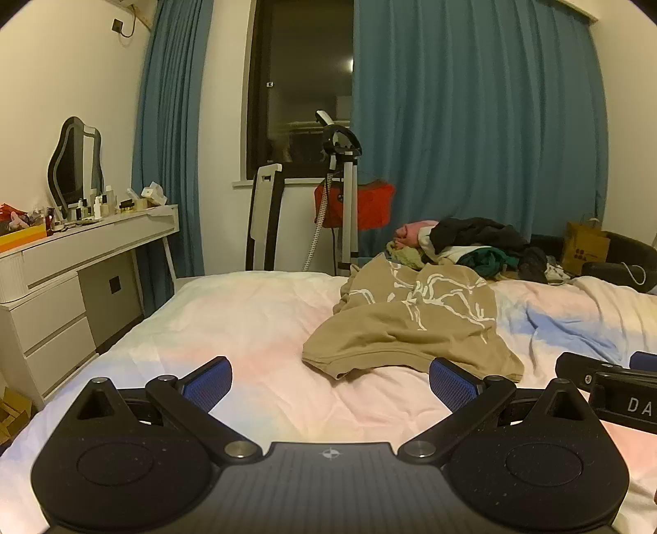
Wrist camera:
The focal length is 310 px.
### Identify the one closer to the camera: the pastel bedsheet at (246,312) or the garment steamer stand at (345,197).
the pastel bedsheet

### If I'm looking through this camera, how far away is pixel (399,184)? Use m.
1.587 metres

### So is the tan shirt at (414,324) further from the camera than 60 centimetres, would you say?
nope

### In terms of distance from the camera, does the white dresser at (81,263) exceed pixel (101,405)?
yep

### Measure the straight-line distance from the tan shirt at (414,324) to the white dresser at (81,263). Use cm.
116.9 centimetres

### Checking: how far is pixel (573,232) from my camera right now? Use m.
1.355 metres

